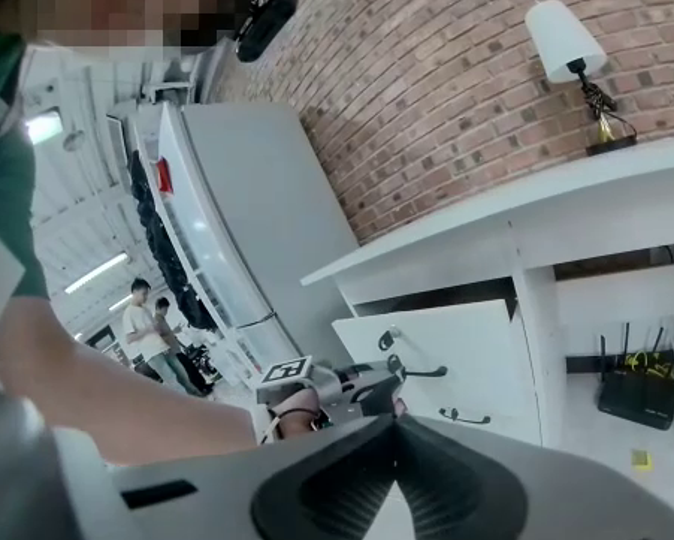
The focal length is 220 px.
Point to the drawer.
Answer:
(458,355)

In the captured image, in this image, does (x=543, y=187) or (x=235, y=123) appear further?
(x=235, y=123)

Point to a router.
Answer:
[640, 388]

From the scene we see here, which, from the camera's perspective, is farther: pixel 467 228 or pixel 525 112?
pixel 525 112

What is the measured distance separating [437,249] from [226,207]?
0.69m

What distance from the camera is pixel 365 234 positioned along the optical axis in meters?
1.07

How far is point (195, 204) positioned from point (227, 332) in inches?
25.77

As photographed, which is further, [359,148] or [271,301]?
[359,148]

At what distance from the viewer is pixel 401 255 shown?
11.89 inches

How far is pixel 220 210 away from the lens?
2.352ft

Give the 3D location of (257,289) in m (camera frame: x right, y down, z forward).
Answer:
(-0.253, 0.057, 0.733)

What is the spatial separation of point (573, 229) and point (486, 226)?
0.281 ft

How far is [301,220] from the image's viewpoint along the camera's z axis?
2.880ft

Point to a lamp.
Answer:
(567, 41)

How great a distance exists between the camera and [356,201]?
103.2cm

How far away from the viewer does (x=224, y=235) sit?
27.86 inches

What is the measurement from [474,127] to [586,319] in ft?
2.25

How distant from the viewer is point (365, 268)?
1.203 feet

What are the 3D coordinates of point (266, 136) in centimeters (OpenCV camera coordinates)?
(-29.2, -52.4, 87.3)

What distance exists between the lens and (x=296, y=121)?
98.1 centimetres
